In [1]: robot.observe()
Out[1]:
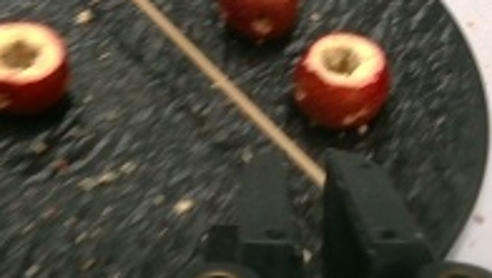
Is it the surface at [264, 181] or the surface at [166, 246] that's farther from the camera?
the surface at [166, 246]

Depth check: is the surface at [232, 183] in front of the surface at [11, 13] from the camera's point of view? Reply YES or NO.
YES

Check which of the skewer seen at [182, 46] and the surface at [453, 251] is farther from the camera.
the skewer seen at [182, 46]

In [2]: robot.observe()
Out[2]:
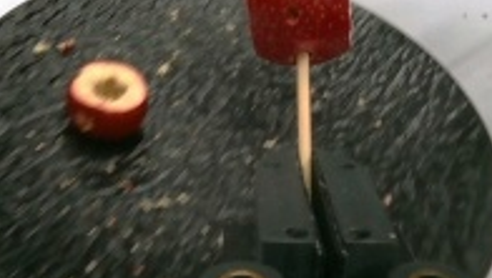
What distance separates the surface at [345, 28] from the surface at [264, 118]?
128 mm

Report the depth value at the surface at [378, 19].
271 mm

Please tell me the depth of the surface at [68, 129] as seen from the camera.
202 mm

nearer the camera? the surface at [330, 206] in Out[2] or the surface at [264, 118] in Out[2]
the surface at [330, 206] in Out[2]

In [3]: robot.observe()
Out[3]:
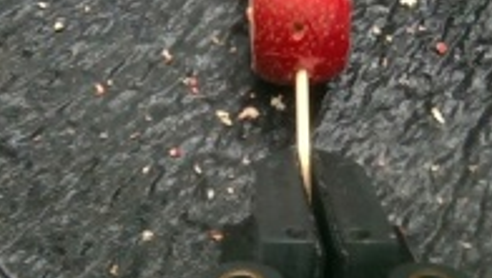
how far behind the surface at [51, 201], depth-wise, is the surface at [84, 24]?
21 mm

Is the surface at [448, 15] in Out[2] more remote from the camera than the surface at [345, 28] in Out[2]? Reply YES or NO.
YES

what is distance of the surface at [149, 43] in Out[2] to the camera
245 mm

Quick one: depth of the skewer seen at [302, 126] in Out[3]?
108 mm

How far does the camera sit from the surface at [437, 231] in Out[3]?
115 mm

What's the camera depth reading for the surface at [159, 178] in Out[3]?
114 mm

